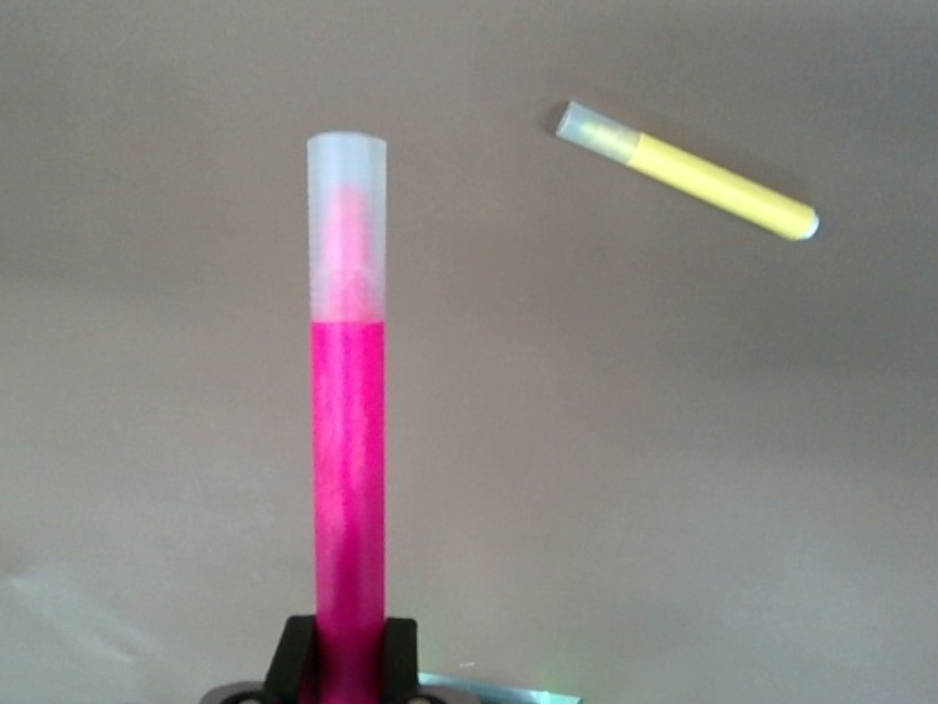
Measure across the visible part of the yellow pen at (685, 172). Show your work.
Physical size: about 13.5 cm
Endpoints: (562, 117), (817, 231)
Apparent size = sqrt((817 - 562)^2 + (231 - 117)^2) = 279 px
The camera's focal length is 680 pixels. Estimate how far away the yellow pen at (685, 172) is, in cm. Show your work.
Depth = focal length * physical size / apparent size = 680 * 13.5 / 279 = 32.9 cm
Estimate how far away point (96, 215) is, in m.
0.37
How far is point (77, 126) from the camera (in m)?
0.34
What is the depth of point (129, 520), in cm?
53.0
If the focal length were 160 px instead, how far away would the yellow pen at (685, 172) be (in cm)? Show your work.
Depth = focal length * physical size / apparent size = 160 * 13.5 / 279 = 7.7 cm
